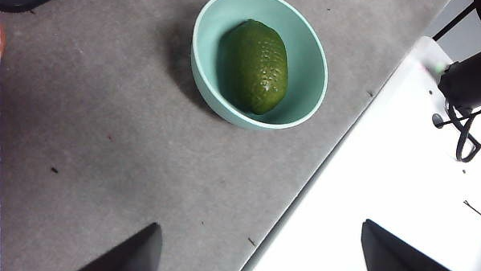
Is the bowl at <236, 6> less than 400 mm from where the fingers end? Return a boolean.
true
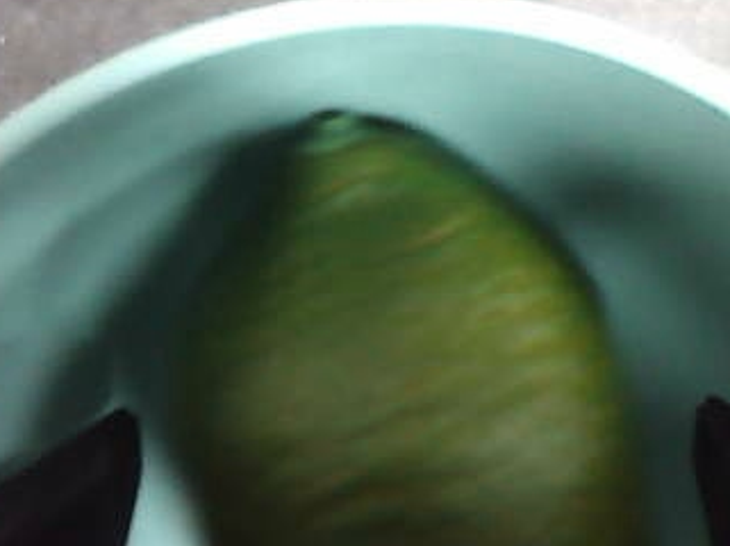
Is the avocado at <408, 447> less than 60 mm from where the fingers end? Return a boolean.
true
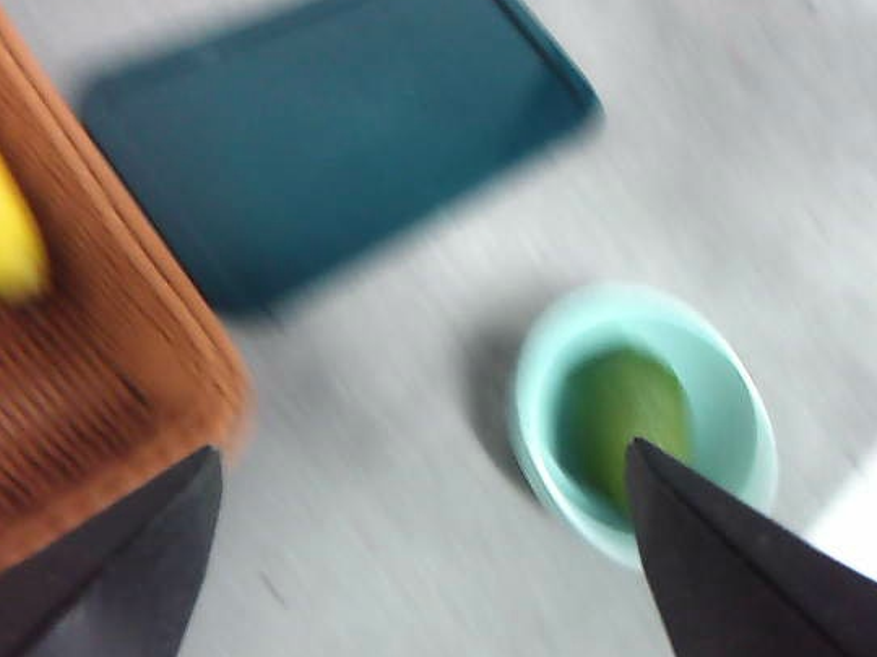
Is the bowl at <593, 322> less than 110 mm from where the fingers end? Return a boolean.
false
